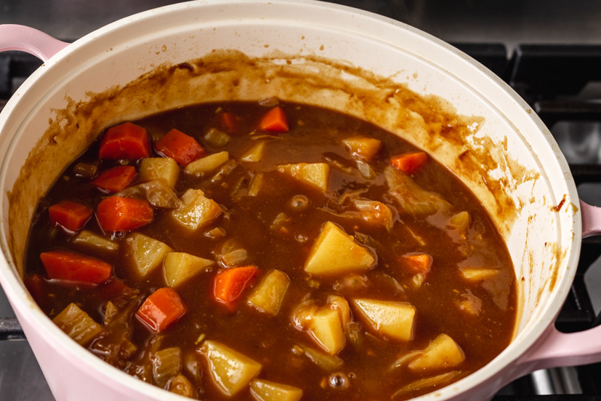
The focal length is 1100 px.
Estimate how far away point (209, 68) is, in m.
0.56
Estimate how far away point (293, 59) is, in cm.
55.6
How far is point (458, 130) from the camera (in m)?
0.54
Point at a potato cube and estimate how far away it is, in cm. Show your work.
Location: (337, 253)
Endpoints: (309, 252), (375, 257)
Apparent size = √((375 - 309)² + (257 - 252)²) = 66 px
Real size ≈ 3.0 cm
Depth = focal length × real size / apparent size = 1100 × 3.0 / 66 = 50.0 cm
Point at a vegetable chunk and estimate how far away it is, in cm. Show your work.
Location: (387, 317)
Endpoints: (352, 303), (413, 327)
Apparent size = √((413 - 352)² + (327 - 303)²) = 66 px
Real size ≈ 2.8 cm
Depth = focal length × real size / apparent size = 1100 × 2.8 / 66 = 46.7 cm
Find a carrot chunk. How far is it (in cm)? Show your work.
Location: (75, 268)
Endpoints: (41, 260), (112, 274)
Apparent size = √((112 - 41)² + (274 - 260)²) = 72 px
Real size ≈ 3.2 cm
Depth = focal length × real size / apparent size = 1100 × 3.2 / 72 = 48.9 cm
